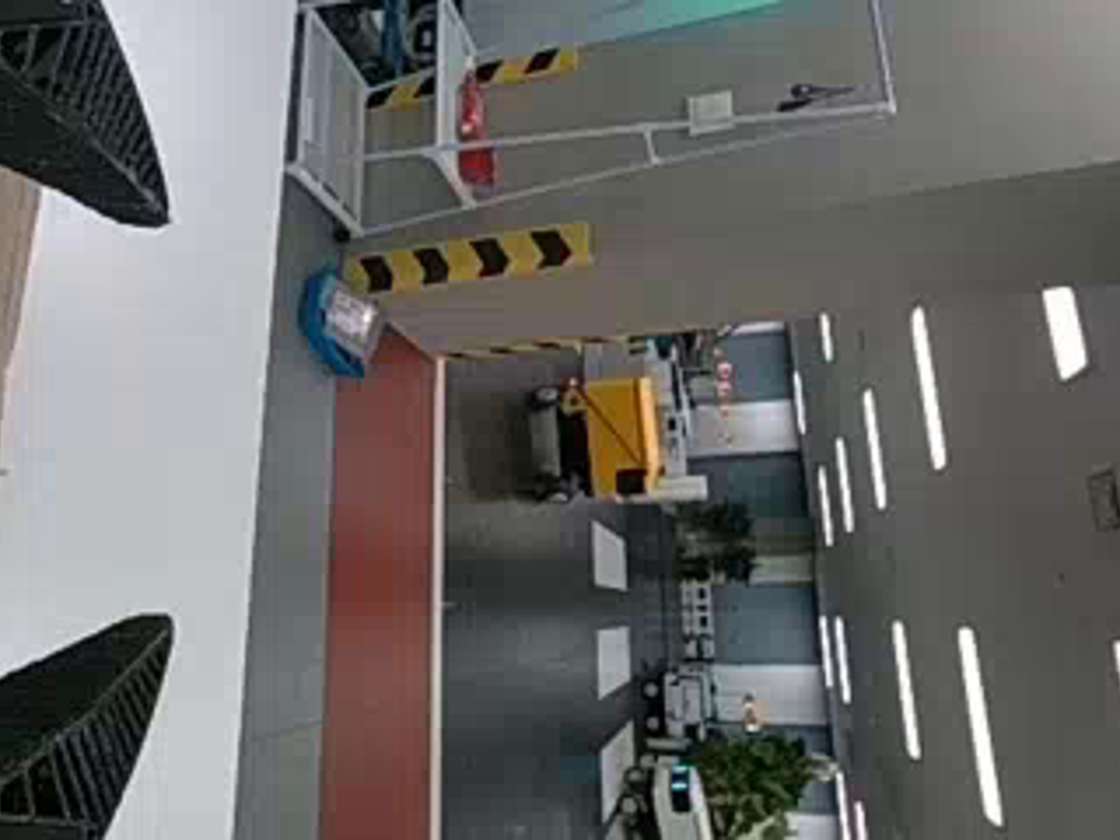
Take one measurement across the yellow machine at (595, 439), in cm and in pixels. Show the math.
Real span ≈ 69.5 cm
Edge pixels: (591, 384), (600, 496)
Span in pixels = sqrt((600 - 591)^2 + (496 - 384)^2) = 112 px
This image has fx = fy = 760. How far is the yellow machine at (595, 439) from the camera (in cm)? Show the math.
Distance from the camera = focal length * real span / span in pixels = 760 * 69.5 / 112 = 471.6 cm
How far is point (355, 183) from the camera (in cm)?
241.0
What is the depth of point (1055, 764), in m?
4.08
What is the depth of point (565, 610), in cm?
533.0
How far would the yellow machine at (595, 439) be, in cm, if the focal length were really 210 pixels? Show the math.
Distance from the camera = focal length * real span / span in pixels = 210 * 69.5 / 112 = 130.3 cm
